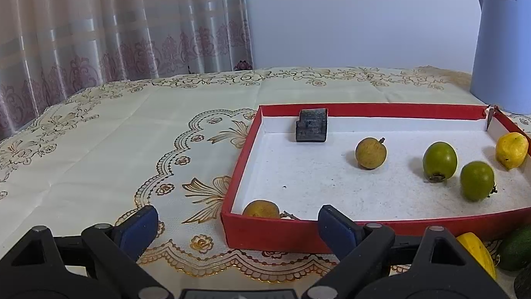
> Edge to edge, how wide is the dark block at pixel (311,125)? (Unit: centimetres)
3.3 centimetres
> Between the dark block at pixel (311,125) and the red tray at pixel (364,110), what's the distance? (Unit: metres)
0.077 metres
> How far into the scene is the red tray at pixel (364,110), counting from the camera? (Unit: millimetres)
315 millimetres
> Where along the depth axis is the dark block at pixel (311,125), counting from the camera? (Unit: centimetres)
29.6 centimetres
